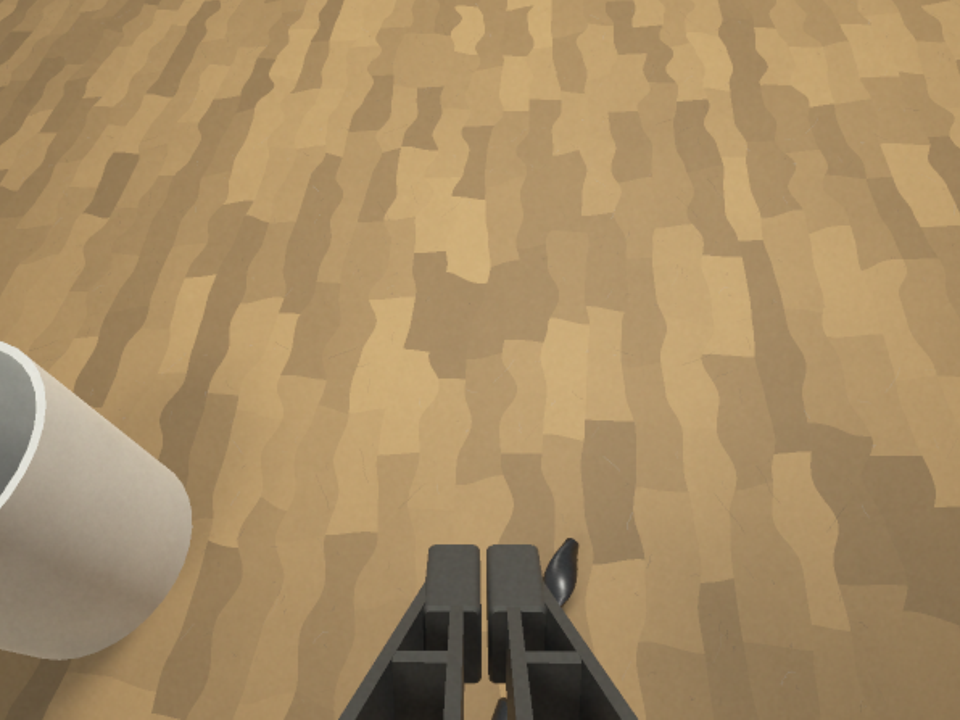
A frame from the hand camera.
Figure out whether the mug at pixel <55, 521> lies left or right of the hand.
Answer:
Left.
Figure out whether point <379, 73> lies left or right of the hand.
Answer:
Left.
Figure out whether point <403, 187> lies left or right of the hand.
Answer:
Left.
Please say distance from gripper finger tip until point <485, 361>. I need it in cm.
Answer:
21.6 cm.
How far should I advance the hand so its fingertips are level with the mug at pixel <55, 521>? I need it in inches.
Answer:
3.6 in.
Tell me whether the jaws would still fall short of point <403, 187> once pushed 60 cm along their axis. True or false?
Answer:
False.
